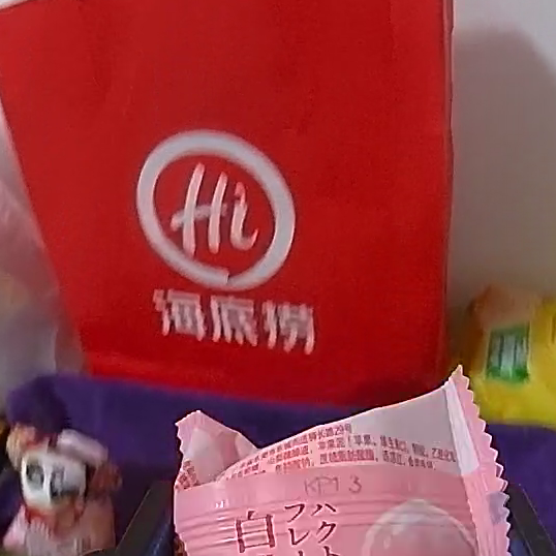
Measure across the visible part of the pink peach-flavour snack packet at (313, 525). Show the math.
Physical span ≈ 5.5 cm
Endpoints: (176, 535), (505, 512)
Span in the image = √((505 - 176)² + (535 - 512)²) = 330 px
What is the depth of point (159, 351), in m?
0.371
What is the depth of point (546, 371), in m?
0.359
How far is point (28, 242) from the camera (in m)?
0.393
